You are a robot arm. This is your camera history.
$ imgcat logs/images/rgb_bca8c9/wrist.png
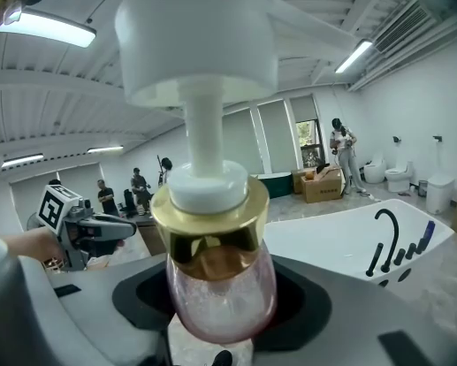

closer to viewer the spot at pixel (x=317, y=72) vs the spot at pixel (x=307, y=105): spot at pixel (x=317, y=72)
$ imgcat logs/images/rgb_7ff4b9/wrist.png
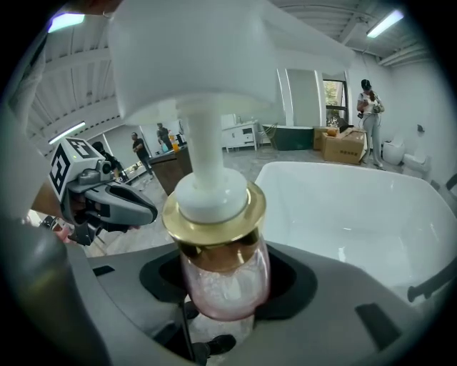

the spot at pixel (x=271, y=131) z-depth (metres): 2.2
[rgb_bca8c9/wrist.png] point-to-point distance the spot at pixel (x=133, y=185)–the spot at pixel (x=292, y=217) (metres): 4.0
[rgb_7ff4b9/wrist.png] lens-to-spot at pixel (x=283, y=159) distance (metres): 2.2
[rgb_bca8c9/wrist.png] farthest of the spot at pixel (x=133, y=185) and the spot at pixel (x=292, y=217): spot at pixel (x=133, y=185)
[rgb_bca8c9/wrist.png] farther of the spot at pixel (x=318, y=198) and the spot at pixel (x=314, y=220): spot at pixel (x=318, y=198)
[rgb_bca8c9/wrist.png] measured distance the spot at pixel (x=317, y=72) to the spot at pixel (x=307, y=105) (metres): 1.1
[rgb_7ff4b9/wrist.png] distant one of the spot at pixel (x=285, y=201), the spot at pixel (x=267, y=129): spot at pixel (x=267, y=129)
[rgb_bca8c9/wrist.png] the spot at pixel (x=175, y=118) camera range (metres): 3.7
